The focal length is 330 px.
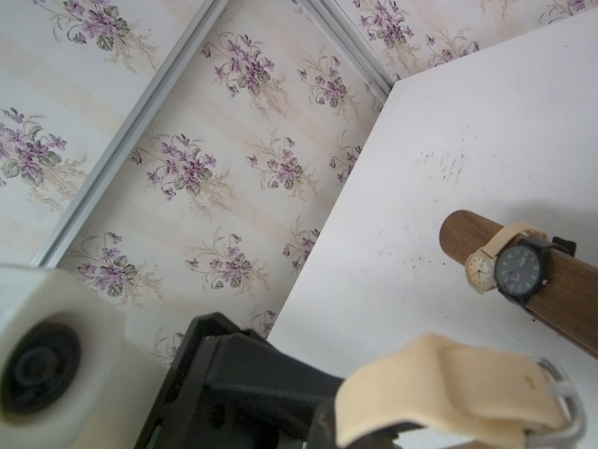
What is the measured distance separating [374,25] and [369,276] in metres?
0.525

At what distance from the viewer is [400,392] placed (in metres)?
0.067

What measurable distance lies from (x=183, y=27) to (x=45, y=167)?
32.0 cm

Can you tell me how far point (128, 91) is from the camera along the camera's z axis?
60.6cm

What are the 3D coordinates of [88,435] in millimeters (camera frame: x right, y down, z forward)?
(-62, 59, 105)

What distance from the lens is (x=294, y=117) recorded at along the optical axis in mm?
749

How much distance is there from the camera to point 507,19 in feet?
1.772

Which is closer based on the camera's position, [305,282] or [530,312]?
[530,312]

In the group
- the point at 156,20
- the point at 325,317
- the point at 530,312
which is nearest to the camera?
the point at 530,312

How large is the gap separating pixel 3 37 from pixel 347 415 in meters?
0.690

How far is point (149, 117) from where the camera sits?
59.7 cm

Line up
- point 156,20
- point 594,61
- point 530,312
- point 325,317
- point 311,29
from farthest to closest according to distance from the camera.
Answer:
1. point 311,29
2. point 156,20
3. point 325,317
4. point 594,61
5. point 530,312

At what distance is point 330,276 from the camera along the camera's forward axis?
24.17 inches

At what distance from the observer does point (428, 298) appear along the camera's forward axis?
0.414 meters

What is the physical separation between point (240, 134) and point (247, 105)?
0.058 meters

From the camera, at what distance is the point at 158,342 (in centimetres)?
66.0

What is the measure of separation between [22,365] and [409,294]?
0.431 m

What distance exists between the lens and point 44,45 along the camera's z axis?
552 mm

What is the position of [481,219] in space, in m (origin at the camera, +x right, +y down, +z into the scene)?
(0.183, -0.004, 0.308)

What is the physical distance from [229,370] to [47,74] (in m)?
0.616

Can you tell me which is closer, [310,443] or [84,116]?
[310,443]

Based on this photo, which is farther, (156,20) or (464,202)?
(156,20)

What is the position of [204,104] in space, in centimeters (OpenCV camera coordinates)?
(-17.5, -21.4, 66.4)
